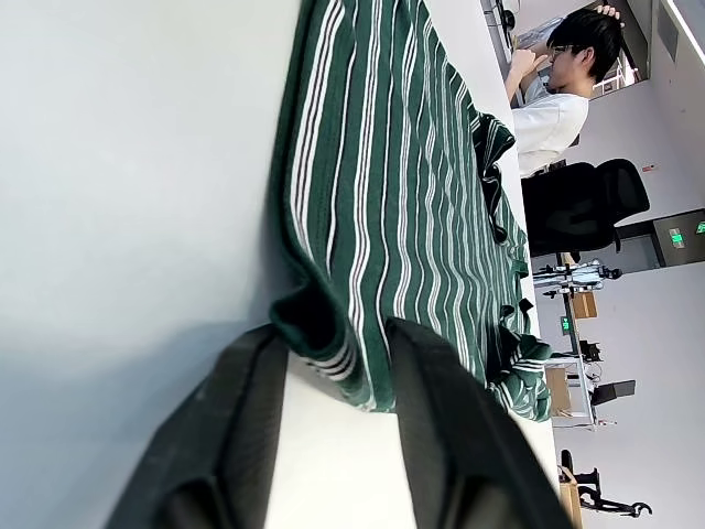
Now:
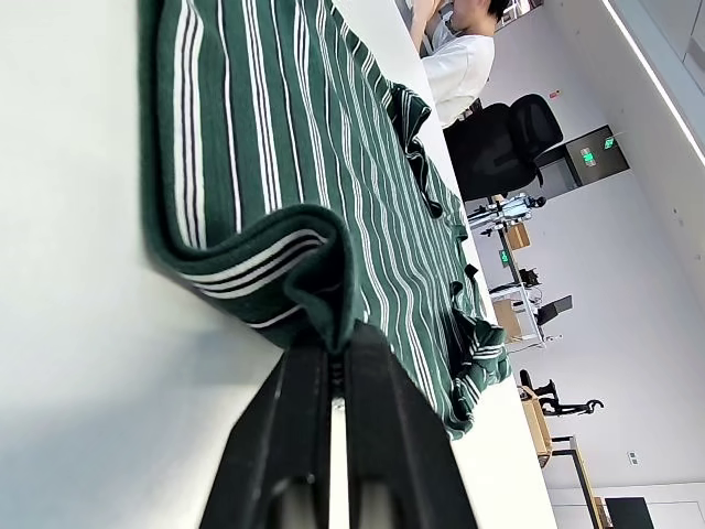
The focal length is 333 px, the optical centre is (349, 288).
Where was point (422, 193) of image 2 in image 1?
[489, 217]
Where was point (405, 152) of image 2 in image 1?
[482, 175]
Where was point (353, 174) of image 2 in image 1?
[430, 168]
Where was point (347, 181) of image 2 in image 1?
[425, 170]
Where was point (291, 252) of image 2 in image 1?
moved
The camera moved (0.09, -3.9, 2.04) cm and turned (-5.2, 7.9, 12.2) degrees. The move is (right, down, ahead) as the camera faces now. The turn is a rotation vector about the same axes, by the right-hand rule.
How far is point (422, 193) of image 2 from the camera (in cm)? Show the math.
Same point in image 1: (489, 217)
Lens distortion: small
Without the rotation = (489, 217) rotated by (5.2, -7.9, -12.2) degrees = (420, 166)
Disparity in y = 166 − 193 = -27 px
Pixels from centre = 166 − 288 = -122 px
Depth = (focal length × move down − pixels from centre × move ahead) ÷ disparity = (333 × (-3.9) − (-122) × 2.04) ÷ (-27) = (-1298.7 − (-248.88)) ÷ (-27) = -1049.82 ÷ (-27) = 38.9 cm
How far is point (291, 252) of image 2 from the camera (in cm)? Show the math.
Same point in image 1: it moved, so can't triangulate
Estimated depth ≈ 8.7 cm
